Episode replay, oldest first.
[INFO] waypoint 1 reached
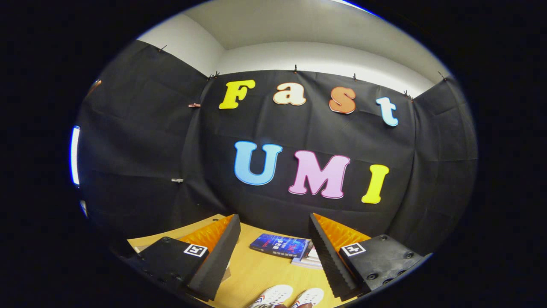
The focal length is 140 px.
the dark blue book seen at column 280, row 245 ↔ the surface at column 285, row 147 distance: 66.7 centimetres
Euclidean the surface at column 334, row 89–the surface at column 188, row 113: 128.6 centimetres
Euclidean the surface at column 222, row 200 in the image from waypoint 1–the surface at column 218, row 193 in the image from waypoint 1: 7.6 centimetres
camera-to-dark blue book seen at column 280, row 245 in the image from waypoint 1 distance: 57.2 centimetres
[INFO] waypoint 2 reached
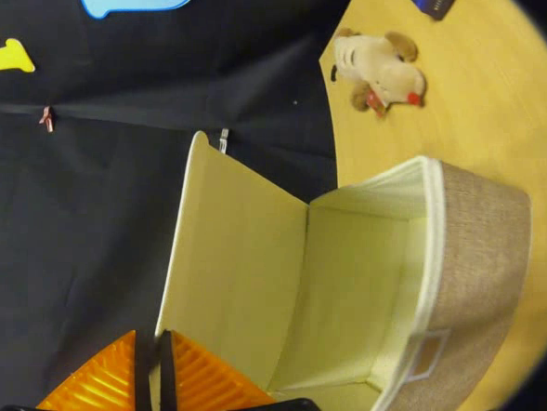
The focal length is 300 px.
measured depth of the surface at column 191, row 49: 74.5 centimetres
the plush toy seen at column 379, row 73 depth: 39.0 centimetres
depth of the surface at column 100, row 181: 94.0 centimetres
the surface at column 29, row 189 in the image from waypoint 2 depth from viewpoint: 88.2 centimetres
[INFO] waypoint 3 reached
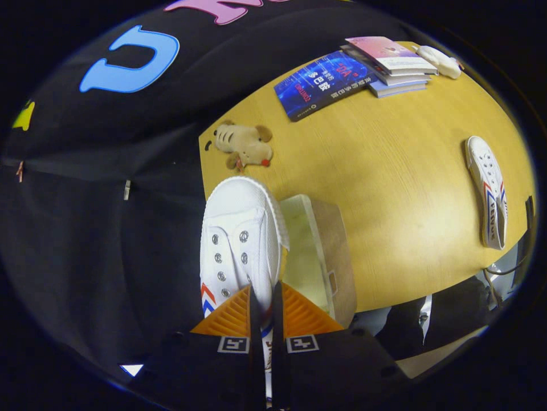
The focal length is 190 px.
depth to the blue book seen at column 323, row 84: 35.5 centimetres
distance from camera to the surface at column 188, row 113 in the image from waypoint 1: 105.0 centimetres
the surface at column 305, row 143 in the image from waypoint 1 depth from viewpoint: 88.1 centimetres
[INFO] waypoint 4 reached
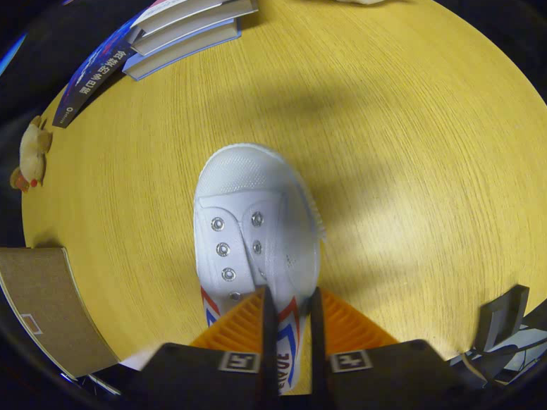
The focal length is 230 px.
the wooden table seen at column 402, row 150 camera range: 16.1 centimetres
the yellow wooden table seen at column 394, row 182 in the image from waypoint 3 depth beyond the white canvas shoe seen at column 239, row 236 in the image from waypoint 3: 17.3 centimetres
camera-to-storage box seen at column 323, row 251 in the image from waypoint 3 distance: 22.2 centimetres
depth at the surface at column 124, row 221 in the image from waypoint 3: 66.1 centimetres
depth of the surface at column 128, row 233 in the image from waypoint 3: 65.5 centimetres
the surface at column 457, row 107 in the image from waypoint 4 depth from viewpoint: 14.7 centimetres
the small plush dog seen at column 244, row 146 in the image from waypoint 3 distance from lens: 46.5 centimetres
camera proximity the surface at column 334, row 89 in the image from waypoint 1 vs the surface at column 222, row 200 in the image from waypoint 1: the surface at column 334, row 89 in the image from waypoint 1
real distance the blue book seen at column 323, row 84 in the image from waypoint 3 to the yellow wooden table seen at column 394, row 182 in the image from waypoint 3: 31.2 centimetres
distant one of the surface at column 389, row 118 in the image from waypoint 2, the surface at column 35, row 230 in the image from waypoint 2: the surface at column 35, row 230 in the image from waypoint 2
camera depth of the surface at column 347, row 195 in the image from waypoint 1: 78.9 centimetres
